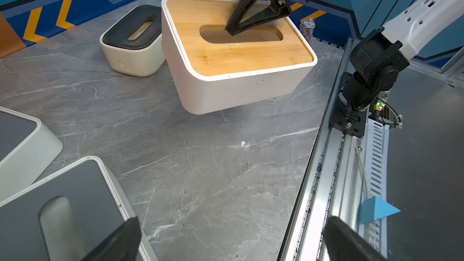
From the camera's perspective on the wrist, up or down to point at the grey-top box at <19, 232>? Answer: Down
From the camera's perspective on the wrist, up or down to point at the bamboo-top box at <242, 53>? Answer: Up
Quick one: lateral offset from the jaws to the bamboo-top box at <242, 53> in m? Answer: 0.009 m right
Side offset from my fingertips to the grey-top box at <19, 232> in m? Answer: 0.231 m left
